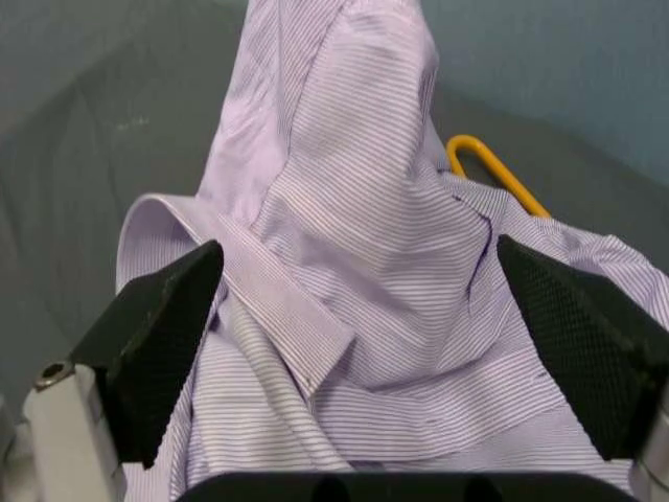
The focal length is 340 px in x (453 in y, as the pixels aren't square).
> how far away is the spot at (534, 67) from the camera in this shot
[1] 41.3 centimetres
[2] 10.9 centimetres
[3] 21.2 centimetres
1
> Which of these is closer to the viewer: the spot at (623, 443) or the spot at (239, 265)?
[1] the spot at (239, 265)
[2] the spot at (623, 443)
2
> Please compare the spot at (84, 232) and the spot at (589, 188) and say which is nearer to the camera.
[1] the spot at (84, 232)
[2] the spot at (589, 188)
1
